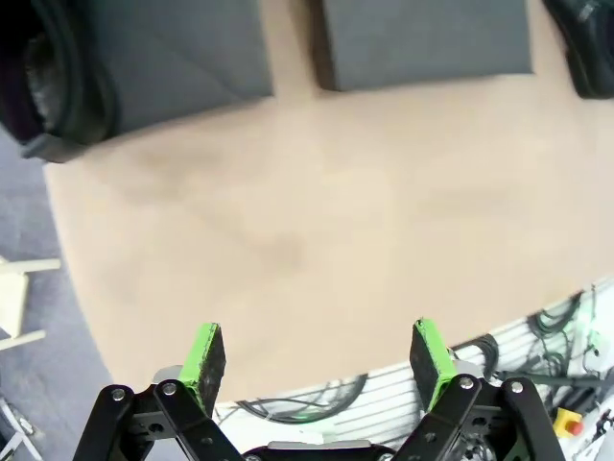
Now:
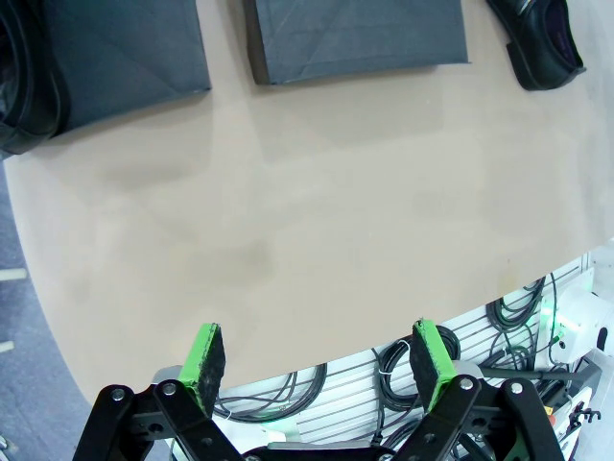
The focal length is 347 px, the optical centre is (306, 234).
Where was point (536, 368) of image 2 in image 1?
[569, 375]
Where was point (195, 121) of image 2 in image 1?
[252, 126]
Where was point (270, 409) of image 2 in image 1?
[309, 410]
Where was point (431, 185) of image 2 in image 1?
[488, 197]
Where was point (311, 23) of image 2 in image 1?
[379, 28]
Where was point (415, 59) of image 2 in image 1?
[481, 69]
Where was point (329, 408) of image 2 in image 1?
[367, 410]
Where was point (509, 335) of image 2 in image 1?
[547, 342]
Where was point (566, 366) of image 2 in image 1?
[597, 373]
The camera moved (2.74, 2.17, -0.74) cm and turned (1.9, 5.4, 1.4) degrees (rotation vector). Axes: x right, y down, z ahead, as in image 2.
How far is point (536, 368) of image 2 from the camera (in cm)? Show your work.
Match in image 1: (569, 375)
Lens distortion: too large to triangulate
Estimated depth ~ 69.4 cm
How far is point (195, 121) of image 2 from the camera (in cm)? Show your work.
Match in image 1: (252, 126)
Lens distortion: too large to triangulate
Estimated depth ~ 32.0 cm
